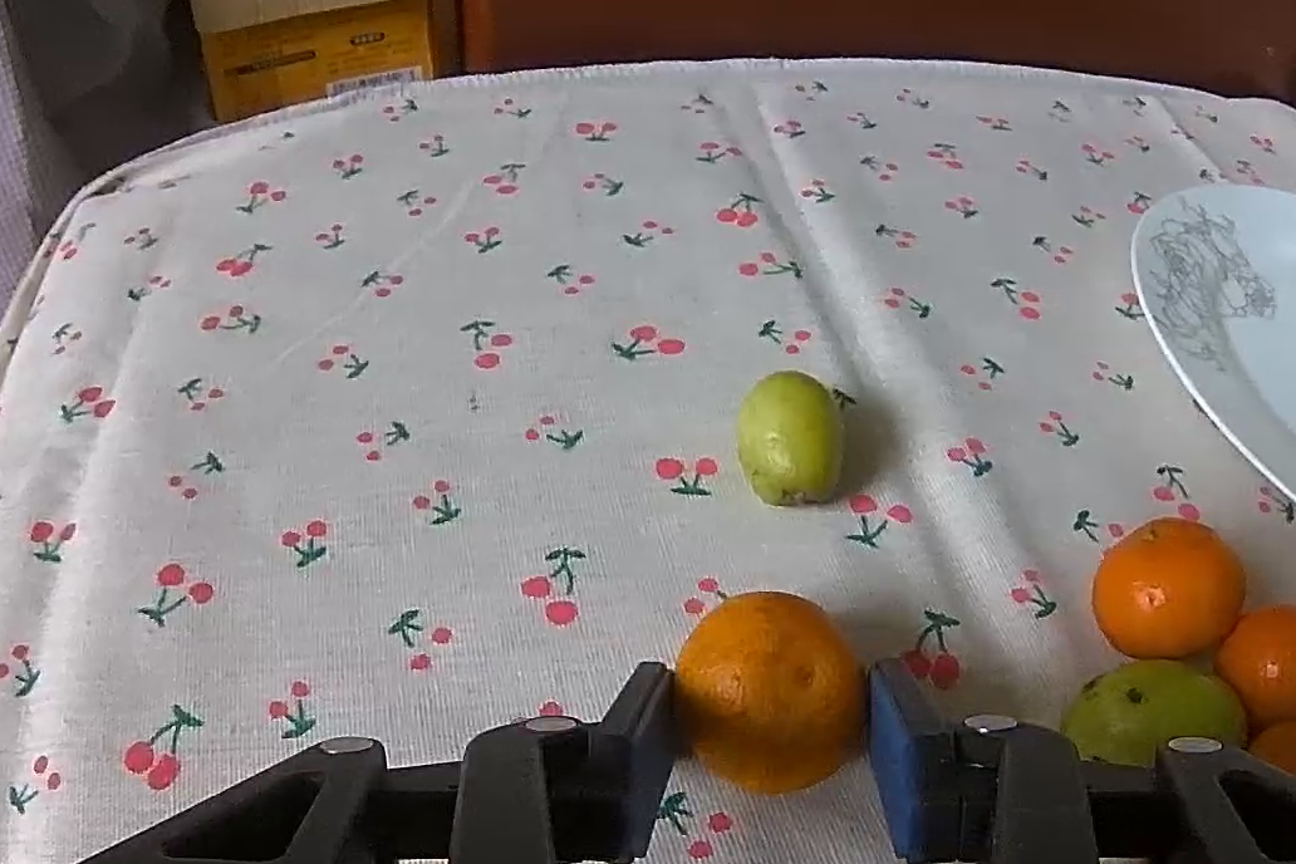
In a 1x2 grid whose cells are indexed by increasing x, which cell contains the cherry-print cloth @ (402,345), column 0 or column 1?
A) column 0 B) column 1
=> A) column 0
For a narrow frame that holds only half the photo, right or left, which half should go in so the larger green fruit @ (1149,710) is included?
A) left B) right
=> B) right
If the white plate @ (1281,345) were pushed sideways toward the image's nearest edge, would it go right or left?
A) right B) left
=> A) right
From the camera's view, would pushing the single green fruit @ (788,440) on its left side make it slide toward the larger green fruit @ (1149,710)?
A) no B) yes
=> B) yes
